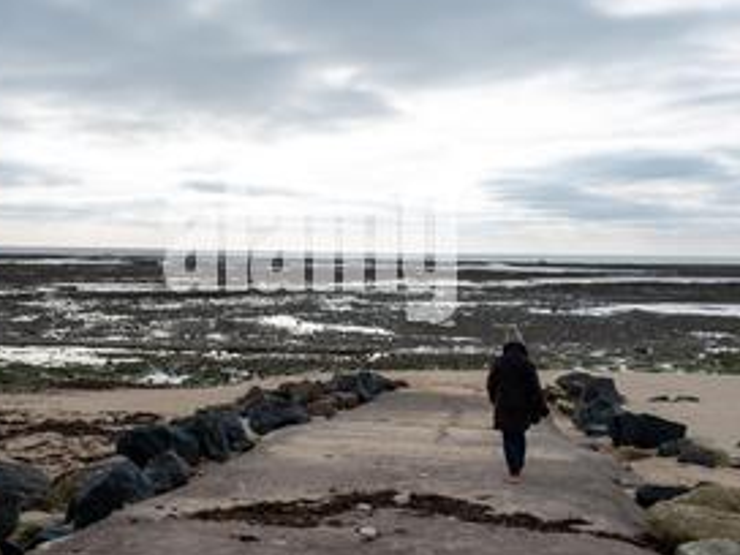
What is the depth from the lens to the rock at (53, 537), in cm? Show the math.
Edges: (34, 543), (75, 529)
True span across the view ≈ 36.5 cm
Span in the image = √((75 − 34)² + (543 − 529)²) = 43 px
Focal length ≈ 1120 px
Depth = focal length × true span / span in the image = 1120 × 36.5 / 43 = 950.7 cm
